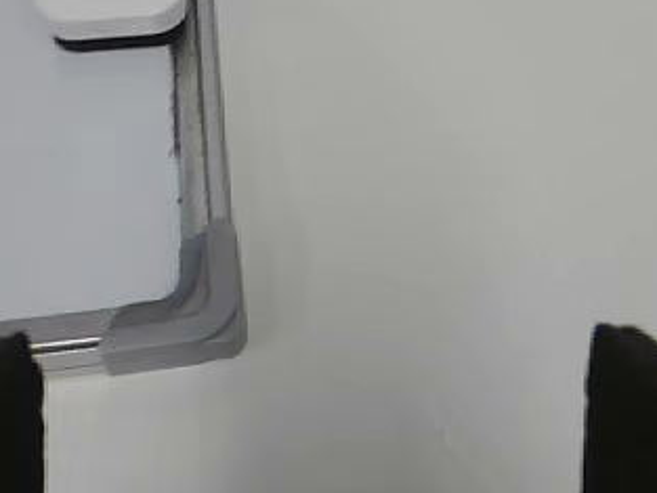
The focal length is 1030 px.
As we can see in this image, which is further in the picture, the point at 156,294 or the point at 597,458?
the point at 156,294

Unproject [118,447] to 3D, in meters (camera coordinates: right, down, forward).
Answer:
(-0.068, 0.065, 0.338)

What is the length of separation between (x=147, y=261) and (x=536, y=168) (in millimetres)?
152

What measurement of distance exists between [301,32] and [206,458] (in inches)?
7.38

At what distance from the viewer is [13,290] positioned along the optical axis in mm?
364

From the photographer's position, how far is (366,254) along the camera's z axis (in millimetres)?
377

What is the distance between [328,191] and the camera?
0.391 meters

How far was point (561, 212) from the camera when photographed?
38.8 centimetres

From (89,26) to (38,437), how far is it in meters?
0.307

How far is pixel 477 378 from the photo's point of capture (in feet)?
1.158

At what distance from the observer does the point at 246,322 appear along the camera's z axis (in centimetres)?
36.1

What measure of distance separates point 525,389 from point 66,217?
0.577 ft

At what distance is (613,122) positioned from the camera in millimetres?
411

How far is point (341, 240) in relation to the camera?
1.247 ft

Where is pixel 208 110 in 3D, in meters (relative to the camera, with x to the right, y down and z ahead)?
(-0.047, -0.053, 0.398)

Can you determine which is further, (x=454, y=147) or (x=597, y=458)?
(x=454, y=147)

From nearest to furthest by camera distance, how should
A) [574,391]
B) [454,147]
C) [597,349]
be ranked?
[597,349]
[574,391]
[454,147]

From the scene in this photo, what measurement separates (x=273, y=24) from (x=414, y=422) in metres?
0.185

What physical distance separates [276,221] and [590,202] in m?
0.119

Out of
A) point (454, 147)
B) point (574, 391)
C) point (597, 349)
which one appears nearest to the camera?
point (597, 349)

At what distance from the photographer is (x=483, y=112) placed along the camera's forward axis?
412 mm

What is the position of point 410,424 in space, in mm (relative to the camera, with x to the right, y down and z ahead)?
(27, 59, 344)

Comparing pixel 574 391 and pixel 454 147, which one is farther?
pixel 454 147
